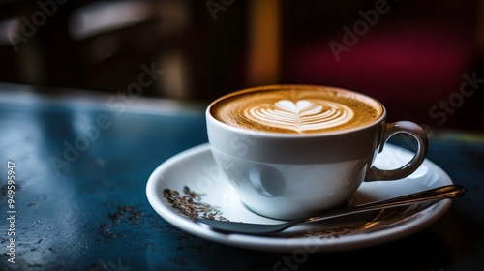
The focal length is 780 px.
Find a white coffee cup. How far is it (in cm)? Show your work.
Pixel: (301, 151)
Opposite edges: (210, 145), (425, 151)
Apparent size = √((425 − 210)² + (151 − 145)²) = 215 px
Real size ≈ 10.5 cm
Depth = focal length × real size / apparent size = 780 × 10.5 / 215 = 38.1 cm
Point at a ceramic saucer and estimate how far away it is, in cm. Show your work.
Pixel: (219, 202)
Opposite edges: (149, 199), (445, 211)
Apparent size = √((445 − 149)² + (211 − 199)²) = 296 px
Real size ≈ 15.3 cm
Depth = focal length × real size / apparent size = 780 × 15.3 / 296 = 40.3 cm
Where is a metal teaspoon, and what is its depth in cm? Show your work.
Pixel: (336, 214)
Opposite edges: (196, 222), (466, 191)
Apparent size = √((466 − 196)² + (222 − 191)²) = 272 px
Real size ≈ 13.2 cm
Depth = focal length × real size / apparent size = 780 × 13.2 / 272 = 37.9 cm
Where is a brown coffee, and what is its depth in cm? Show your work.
Pixel: (297, 108)
Opposite edges: (210, 110), (382, 110)
Apparent size = 382 − 210 = 172 px
Real size ≈ 9.3 cm
Depth = focal length × real size / apparent size = 780 × 9.3 / 172 = 42.2 cm
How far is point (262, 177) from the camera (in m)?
0.38
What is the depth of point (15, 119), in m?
0.56
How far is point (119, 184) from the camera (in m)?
0.45
